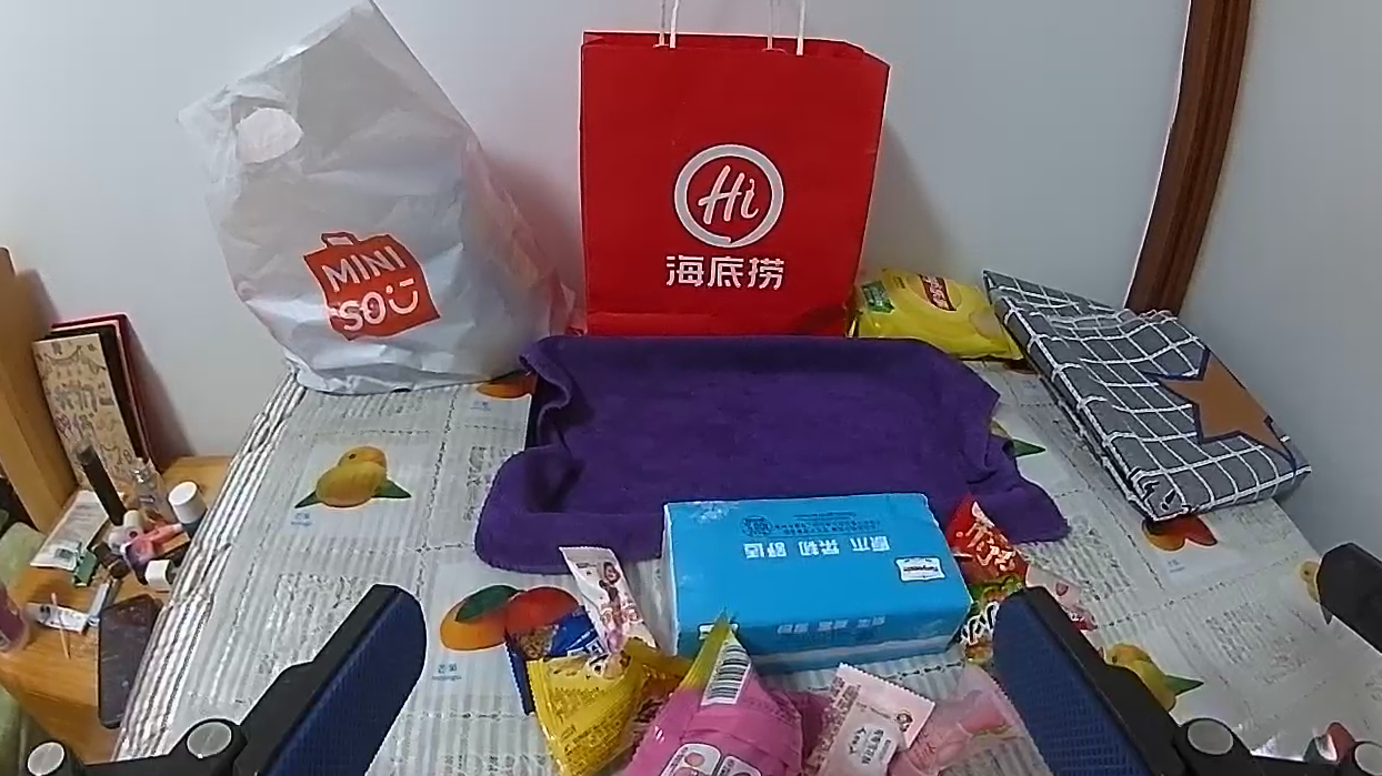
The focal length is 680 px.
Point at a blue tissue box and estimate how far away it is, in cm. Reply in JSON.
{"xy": [819, 580], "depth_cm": 32.8}
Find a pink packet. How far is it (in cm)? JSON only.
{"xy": [720, 751], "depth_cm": 24.5}
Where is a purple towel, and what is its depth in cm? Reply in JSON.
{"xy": [640, 424], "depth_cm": 51.2}
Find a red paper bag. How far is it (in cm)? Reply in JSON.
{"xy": [725, 154], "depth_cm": 48.5}
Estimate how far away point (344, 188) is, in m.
0.392
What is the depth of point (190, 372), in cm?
63.7
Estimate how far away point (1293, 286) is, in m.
0.519
